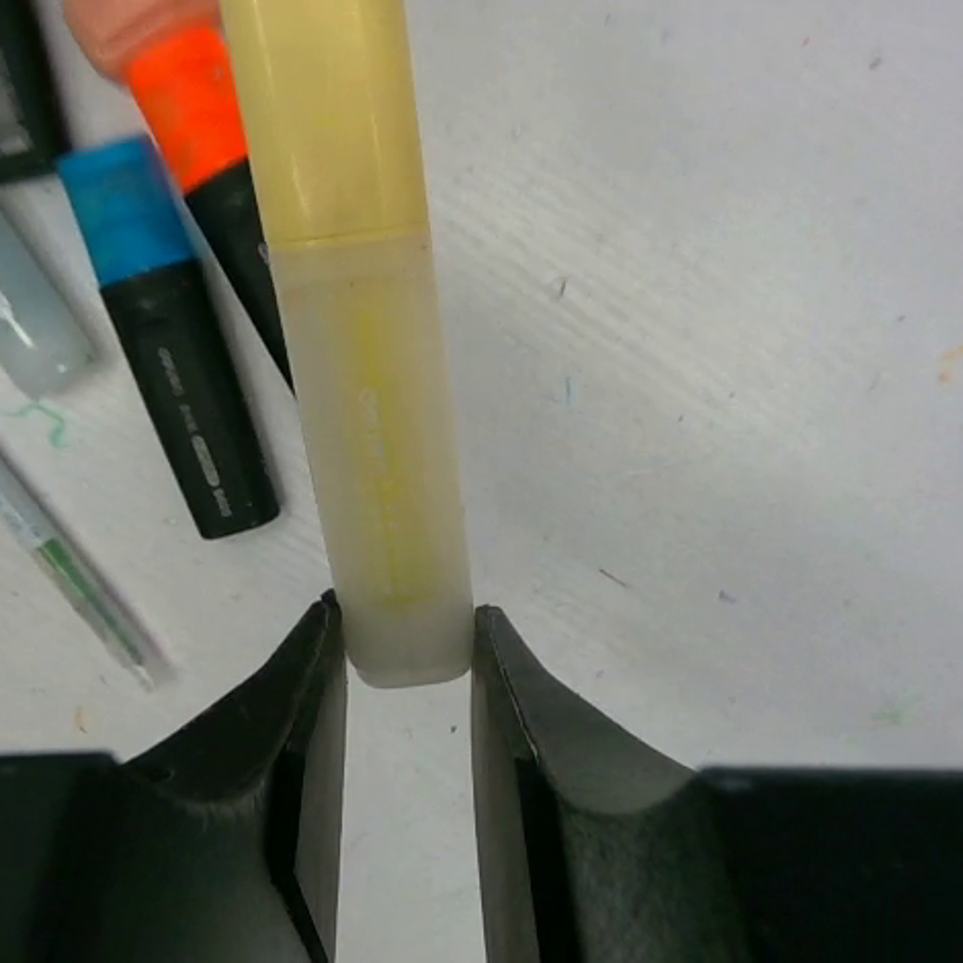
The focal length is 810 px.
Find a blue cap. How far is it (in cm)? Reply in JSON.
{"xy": [115, 183], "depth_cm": 19.9}
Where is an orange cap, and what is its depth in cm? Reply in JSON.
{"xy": [179, 80], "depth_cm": 19.2}
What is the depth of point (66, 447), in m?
0.231
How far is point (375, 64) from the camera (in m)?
0.103
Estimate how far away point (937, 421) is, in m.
0.216
